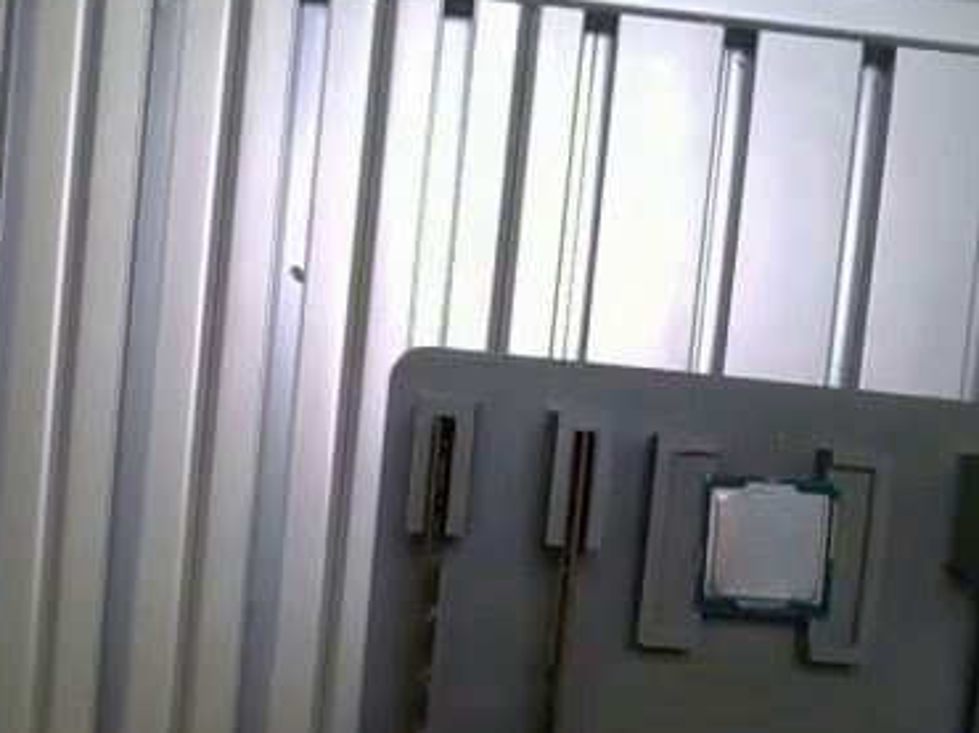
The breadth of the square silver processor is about 3.4 cm.
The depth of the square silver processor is 27.5 cm.
